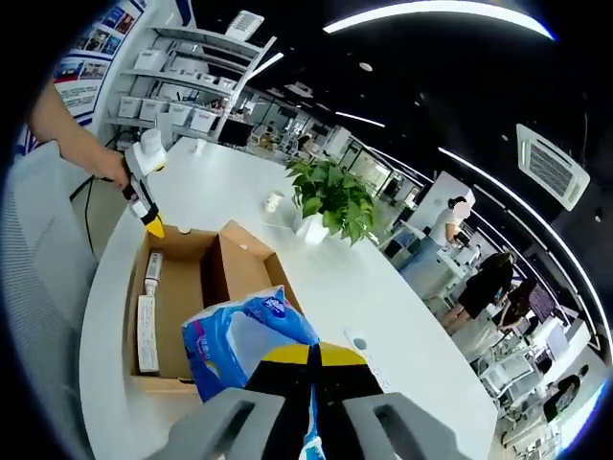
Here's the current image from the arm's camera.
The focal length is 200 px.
How far from the camera would you say point <481, 246> is, in cm? Format: JSON Answer: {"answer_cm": 459}
Need the farther of point <324, 251> and point <384, 171> from the camera. Format: JSON Answer: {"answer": "point <384, 171>"}
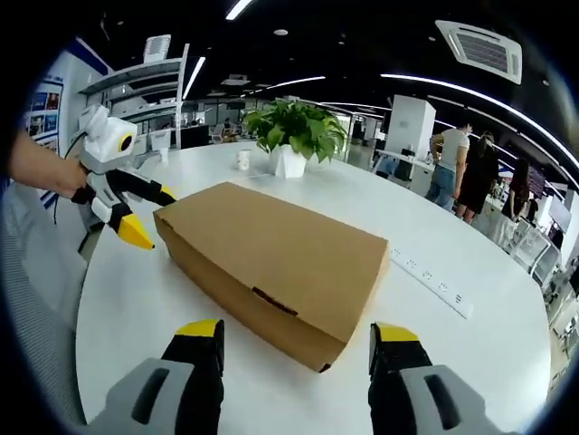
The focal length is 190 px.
How far from the camera would you say point <164, 244> is, in cm? Format: JSON Answer: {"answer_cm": 31}
Need the farther of point <198, 116> and point <313, 182> from the camera. Format: JSON Answer: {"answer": "point <198, 116>"}
